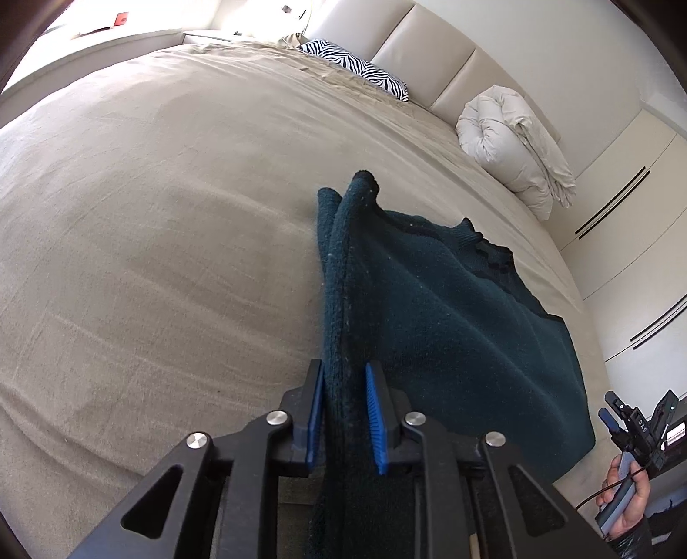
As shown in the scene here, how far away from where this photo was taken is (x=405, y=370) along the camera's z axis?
0.129 meters

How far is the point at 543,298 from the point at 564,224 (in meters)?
2.031

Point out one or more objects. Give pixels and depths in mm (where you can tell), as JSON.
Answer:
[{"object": "beige bedspread", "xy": [168, 215], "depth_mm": 118}, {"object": "dark teal sweater", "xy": [451, 319], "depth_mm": 155}, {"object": "rolled white duvet", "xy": [512, 145], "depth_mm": 918}, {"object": "zebra-print pillow", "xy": [359, 69], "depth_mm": 1031}, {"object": "padded headboard", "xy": [429, 44]}]

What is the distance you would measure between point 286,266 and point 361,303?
4.5cm

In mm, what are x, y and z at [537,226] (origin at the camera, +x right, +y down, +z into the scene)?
(911, -264, 990)

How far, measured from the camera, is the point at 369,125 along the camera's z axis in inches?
17.19

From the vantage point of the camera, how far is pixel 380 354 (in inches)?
4.98

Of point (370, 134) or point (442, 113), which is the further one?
point (442, 113)

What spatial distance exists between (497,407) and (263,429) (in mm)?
146

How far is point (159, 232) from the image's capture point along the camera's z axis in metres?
0.109

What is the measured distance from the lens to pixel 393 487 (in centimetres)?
8.7

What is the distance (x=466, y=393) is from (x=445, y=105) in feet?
5.760

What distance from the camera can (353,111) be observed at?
44.3 cm

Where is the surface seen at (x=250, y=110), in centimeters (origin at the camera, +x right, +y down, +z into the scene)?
(-10.5, -19.6, 24.8)

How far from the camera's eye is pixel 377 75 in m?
1.058

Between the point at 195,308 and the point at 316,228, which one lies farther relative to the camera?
the point at 316,228

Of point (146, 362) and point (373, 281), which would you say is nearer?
point (146, 362)

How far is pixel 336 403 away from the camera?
99 mm
